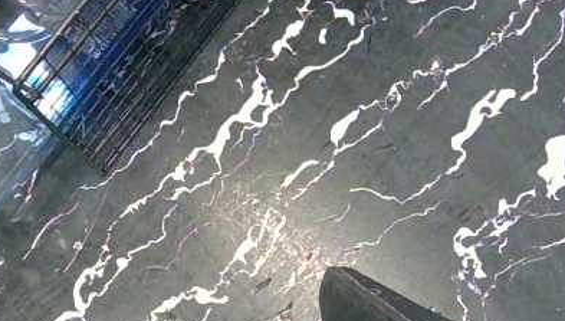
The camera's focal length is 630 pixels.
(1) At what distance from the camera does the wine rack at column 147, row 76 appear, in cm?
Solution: 42.2 centimeters.
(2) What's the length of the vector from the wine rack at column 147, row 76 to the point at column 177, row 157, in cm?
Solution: 6.1 centimeters.
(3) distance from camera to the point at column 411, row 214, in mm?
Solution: 407 millimeters.
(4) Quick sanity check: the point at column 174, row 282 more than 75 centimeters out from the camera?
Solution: No.
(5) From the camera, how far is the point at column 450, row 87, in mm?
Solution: 429 millimeters.
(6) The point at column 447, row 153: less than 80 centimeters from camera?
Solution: Yes.
